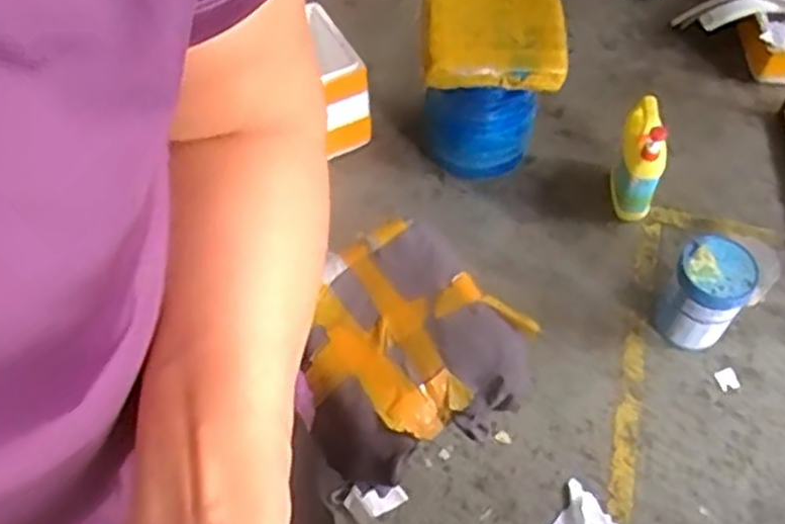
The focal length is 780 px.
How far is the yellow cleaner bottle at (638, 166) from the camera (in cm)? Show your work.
Endpoints: (655, 96), (622, 221)
Physical span ≈ 24.5 cm
Span in the image = √((655 - 622)² + (221 - 96)²) = 129 px
Distance = focal length · physical span / span in the image = 780 · 24.5 / 129 = 148.1 cm
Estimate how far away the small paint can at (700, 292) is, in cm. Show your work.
Endpoints: (732, 239), (680, 348)
Physical span ≈ 21.0 cm
Span in the image = √((732 - 680)² + (348 - 239)²) = 121 px
Distance = focal length · physical span / span in the image = 780 · 21.0 / 121 = 135.4 cm
